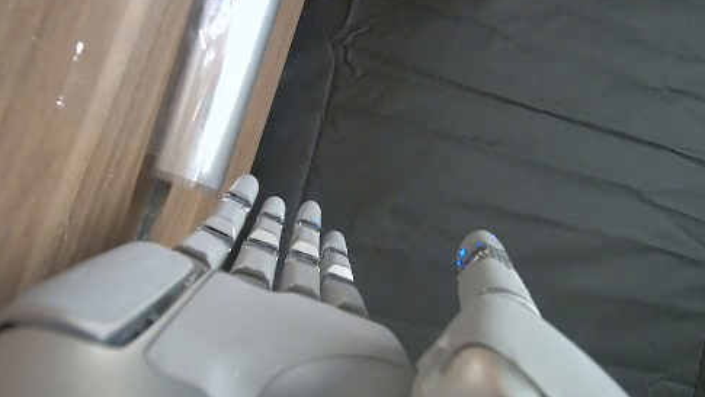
Could you check if the spot at (704, 240) is closer to the camera than 100 cm? -> yes
How far back is the spot at (662, 2) relative to the spot at (175, 111), as seen by the camera? -> My estimate is 43.8 cm.
Need depth of the spot at (633, 131) from the camera. -> Approximately 61.2 cm.
